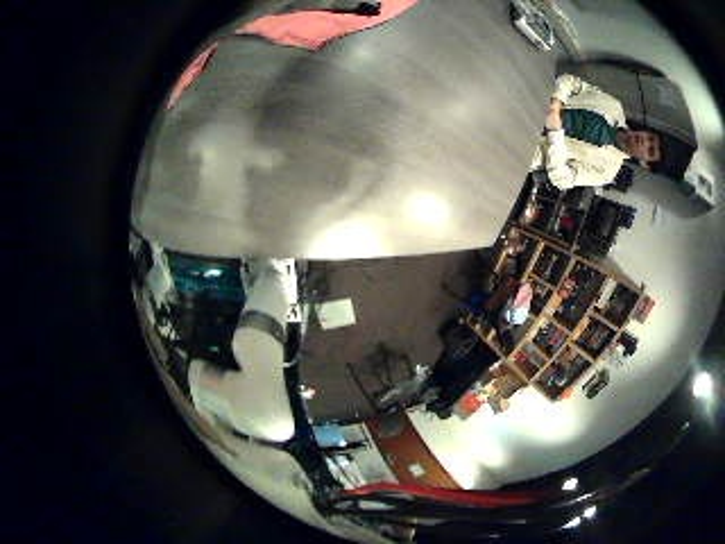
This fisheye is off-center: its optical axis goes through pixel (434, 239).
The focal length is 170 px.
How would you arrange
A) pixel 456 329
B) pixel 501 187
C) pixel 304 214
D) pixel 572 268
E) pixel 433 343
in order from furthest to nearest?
pixel 433 343 → pixel 456 329 → pixel 572 268 → pixel 501 187 → pixel 304 214

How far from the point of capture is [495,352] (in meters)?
1.85

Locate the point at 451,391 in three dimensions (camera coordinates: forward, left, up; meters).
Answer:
(1.968, -0.256, -2.231)

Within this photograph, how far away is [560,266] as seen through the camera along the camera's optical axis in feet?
5.53

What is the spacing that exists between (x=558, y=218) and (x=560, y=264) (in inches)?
22.35

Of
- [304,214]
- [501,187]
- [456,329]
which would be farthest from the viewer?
[456,329]

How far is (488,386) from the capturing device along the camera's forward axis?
5.456 feet

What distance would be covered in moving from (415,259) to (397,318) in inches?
25.77

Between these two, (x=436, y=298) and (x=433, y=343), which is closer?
(x=436, y=298)

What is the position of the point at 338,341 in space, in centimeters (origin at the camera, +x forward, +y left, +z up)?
(128.6, 88.1, -93.3)

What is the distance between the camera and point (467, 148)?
0.32 m

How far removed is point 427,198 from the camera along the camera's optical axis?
324 millimetres

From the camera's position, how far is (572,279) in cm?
143.9

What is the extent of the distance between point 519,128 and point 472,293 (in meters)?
1.93

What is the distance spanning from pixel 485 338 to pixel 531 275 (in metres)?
1.02

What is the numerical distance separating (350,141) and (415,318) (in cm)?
175.8

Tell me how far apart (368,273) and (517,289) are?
117.4 centimetres

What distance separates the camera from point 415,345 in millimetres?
1890

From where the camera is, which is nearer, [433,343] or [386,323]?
[386,323]

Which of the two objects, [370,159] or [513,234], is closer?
[370,159]

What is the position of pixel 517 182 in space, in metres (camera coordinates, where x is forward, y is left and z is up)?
(0.454, -0.243, 0.167)

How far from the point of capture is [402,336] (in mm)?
1688

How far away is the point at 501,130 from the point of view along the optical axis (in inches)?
13.75
